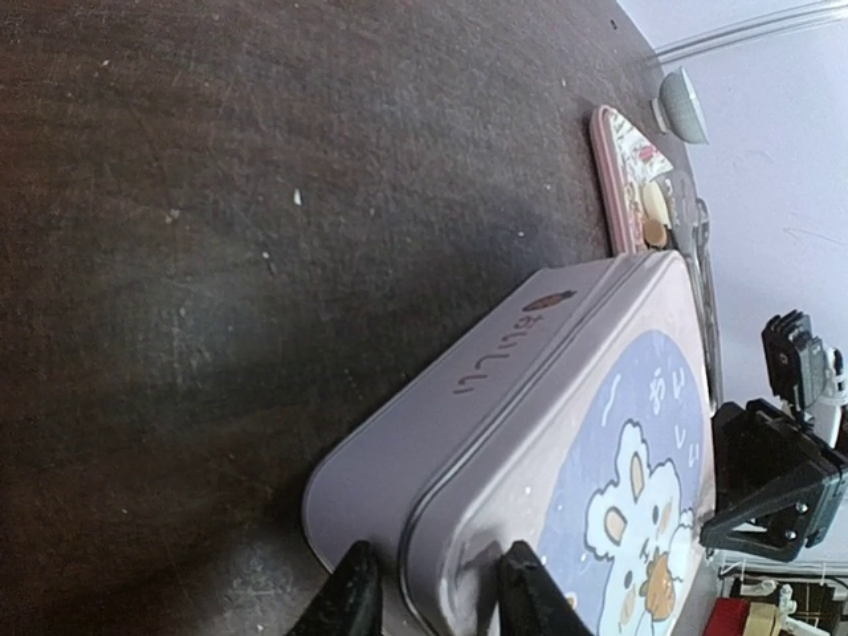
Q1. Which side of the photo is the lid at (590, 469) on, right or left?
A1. right

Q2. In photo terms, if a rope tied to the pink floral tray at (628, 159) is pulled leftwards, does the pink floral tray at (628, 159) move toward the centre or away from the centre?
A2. toward the centre

